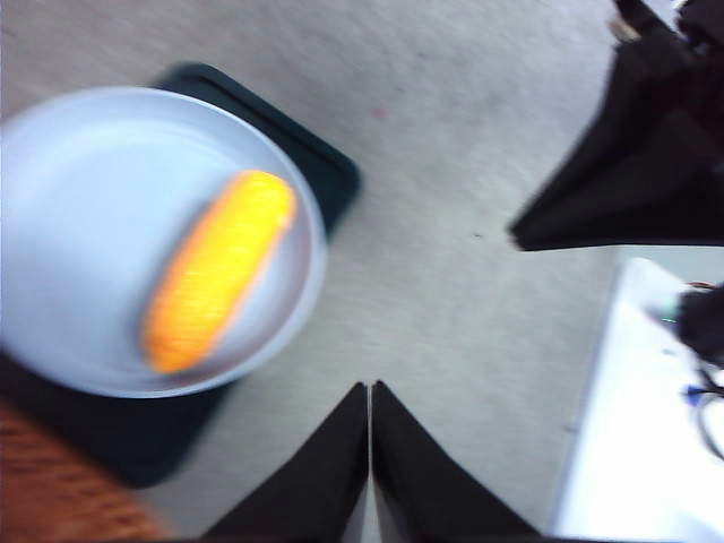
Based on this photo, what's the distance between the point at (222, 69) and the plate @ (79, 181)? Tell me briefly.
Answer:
5.8 inches
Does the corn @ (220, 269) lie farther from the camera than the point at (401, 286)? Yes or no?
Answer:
no
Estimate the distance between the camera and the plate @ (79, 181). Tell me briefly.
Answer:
Approximately 13.1 inches.
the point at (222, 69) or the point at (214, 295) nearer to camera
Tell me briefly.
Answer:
The point at (214, 295) sits closer.
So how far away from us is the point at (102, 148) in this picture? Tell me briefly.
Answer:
It's about 13.5 inches away.
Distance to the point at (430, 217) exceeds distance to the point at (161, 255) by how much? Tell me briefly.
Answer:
By about 3.5 inches.
